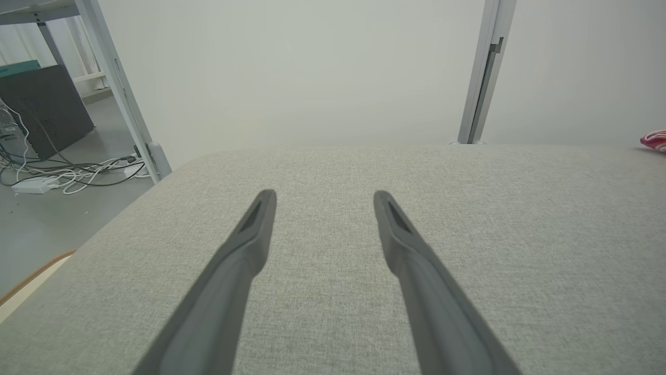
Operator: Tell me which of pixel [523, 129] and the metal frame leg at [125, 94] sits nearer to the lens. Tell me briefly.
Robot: Pixel [523, 129], by the look of it.
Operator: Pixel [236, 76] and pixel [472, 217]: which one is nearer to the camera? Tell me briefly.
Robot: pixel [472, 217]
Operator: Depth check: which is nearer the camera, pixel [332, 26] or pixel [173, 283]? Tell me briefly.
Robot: Pixel [173, 283] sits closer.
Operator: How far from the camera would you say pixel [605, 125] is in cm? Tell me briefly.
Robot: Roughly 64.9 cm.
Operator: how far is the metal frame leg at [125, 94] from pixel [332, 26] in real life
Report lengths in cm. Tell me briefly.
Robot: My estimate is 72.4 cm.
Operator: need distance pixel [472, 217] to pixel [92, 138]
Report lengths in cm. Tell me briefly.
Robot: Best guess: 238.1 cm.
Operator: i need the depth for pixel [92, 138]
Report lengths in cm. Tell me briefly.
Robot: Maybe 173.5 cm.
